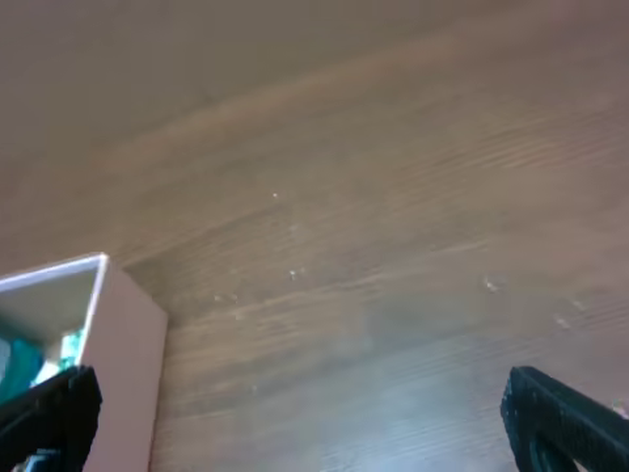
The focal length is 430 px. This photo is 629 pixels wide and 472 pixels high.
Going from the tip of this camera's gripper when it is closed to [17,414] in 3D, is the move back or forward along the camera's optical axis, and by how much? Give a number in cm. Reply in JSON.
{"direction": "back", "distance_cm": 2.6}

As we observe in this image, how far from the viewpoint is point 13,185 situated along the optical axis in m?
0.636

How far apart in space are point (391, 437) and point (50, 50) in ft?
1.979

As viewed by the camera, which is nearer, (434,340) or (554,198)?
(434,340)

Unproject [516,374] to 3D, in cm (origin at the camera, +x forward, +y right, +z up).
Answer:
(9.1, 4.3, -2.9)

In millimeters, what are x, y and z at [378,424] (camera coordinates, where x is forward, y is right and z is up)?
(300, 44, -132)

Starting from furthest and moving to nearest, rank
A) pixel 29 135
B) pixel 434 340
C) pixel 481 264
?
1. pixel 29 135
2. pixel 481 264
3. pixel 434 340

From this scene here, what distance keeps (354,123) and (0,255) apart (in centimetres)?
48.5

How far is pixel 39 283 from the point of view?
0.341 metres

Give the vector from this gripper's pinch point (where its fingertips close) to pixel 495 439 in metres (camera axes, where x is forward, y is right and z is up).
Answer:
(0.182, 0.121, -0.096)

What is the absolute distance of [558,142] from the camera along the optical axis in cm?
41.9

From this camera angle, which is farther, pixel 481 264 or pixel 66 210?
pixel 66 210

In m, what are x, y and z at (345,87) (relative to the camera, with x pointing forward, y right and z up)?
(0.569, 0.041, 0.199)

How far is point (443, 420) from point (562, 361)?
9.1cm

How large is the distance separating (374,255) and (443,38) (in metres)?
0.366

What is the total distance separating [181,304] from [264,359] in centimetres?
11.0

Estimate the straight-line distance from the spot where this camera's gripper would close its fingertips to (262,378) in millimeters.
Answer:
262

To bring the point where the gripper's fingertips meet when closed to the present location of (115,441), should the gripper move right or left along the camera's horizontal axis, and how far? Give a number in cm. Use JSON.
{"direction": "left", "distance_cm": 13.3}

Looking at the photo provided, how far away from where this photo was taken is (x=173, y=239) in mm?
468

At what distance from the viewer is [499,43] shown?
544 millimetres

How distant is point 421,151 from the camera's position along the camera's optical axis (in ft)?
1.502

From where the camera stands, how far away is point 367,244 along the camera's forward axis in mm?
399

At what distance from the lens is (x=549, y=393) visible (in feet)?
0.262

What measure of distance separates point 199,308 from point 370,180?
8.51 inches

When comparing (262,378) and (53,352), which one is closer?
(262,378)

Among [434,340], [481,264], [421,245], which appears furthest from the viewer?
[421,245]

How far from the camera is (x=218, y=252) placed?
440 mm
